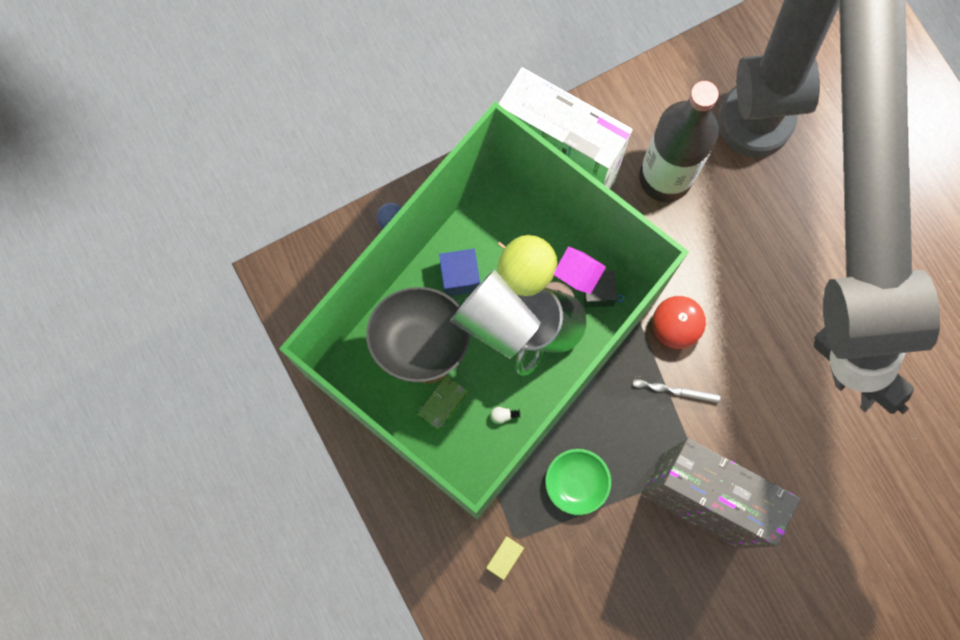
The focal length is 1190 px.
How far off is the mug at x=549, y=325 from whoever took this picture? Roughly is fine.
approx. 1.6 m

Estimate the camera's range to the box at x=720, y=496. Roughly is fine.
approx. 1.4 m

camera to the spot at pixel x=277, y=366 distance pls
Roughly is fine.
approx. 2.3 m

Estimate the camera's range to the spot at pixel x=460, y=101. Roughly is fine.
approx. 2.4 m

